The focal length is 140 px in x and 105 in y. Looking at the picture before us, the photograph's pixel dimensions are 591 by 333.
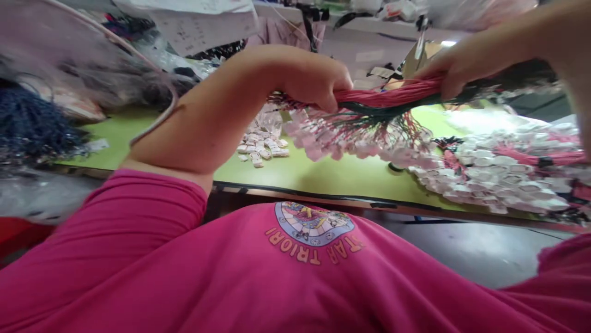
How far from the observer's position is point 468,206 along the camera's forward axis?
18.80 inches

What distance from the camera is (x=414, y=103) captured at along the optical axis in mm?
228

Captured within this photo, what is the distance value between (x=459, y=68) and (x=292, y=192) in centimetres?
39.2

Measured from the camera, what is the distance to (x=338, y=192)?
410 mm

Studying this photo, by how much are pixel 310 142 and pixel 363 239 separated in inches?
8.13

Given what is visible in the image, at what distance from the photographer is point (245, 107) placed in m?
0.164

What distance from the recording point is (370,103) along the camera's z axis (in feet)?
0.705

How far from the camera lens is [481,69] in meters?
0.161

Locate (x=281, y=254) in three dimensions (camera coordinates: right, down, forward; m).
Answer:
(-0.019, 0.136, 0.171)

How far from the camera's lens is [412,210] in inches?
17.06

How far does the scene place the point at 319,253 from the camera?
0.594 feet

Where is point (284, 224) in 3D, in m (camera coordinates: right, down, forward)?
(-0.021, 0.110, 0.212)

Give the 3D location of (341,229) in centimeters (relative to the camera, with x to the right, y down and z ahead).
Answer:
(5.6, 10.7, 19.0)

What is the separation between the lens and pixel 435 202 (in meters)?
0.439
